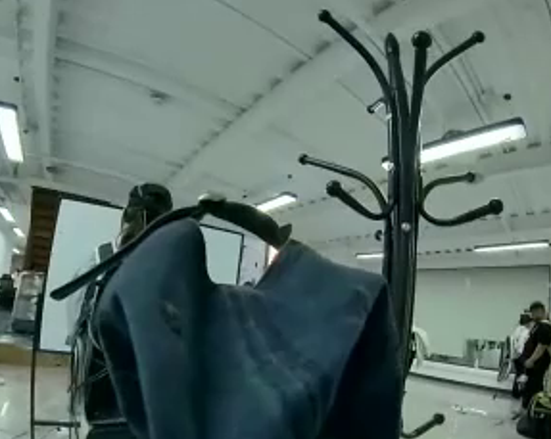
how much behind the point at 118,221 is the point at 311,131
No need to be exact. Answer: approx. 4 feet
Estimate the camera's range to the point at 252,163. No need to be exact. Answer: approx. 12 feet
Would you say the point at 37,125 or the coat rack seen at 404,250 is farther from the camera? Answer: the point at 37,125
Which is closest to the camera between the point at 158,426 and the point at 488,390? Answer: the point at 158,426
Depth of the point at 363,106 from the viewer? No need to be exact. Answer: approx. 8 feet
If you measured straight from the point at 37,125 to the point at 488,390 with a ruler, what would you get? No need to be exact. Answer: approx. 26 feet
The point at 252,163 from the coat rack seen at 404,250, distance? No need to be exact. Answer: approx. 11 feet
